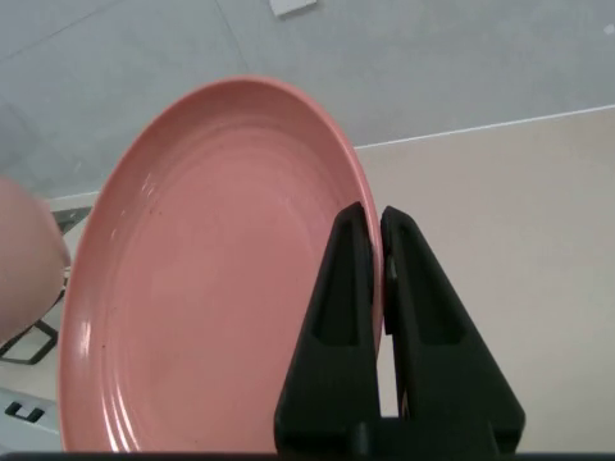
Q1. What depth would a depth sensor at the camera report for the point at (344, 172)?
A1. 12.8 centimetres

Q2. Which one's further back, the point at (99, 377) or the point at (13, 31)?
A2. the point at (13, 31)

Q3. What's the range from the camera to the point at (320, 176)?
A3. 14.0 centimetres

